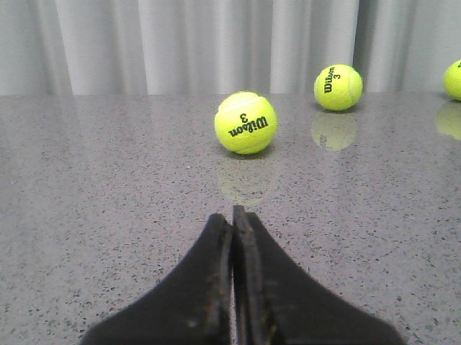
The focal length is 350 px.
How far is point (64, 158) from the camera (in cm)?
39.1
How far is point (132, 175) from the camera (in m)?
0.35
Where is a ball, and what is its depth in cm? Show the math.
Location: (245, 118)
Opposite edges: (218, 109), (273, 136)
Size in the image = √((273 - 218)² + (136 - 109)²) = 61 px
True size ≈ 6.4 cm
Depth = focal length × true size / size in the image = 350 × 6.4 / 61 = 36.7 cm
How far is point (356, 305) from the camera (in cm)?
19.3
